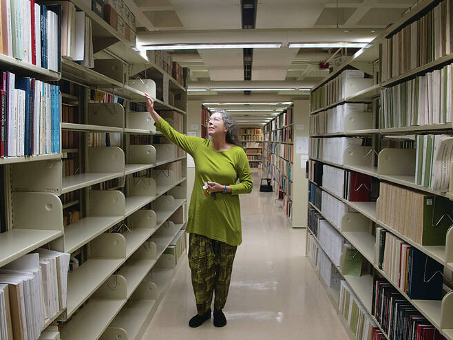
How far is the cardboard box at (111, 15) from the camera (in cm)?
215.8
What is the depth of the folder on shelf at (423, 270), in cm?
186.4
